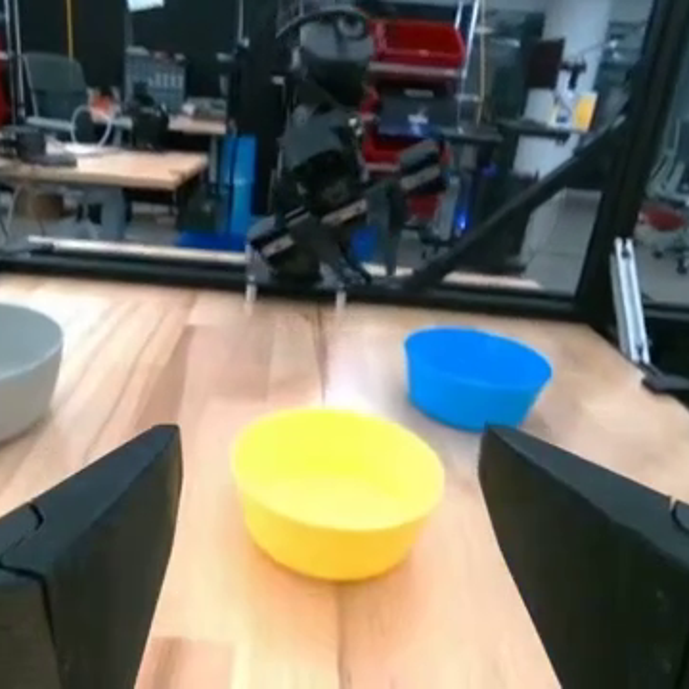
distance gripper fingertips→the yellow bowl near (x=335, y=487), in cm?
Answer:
Something like 29.8 centimeters.
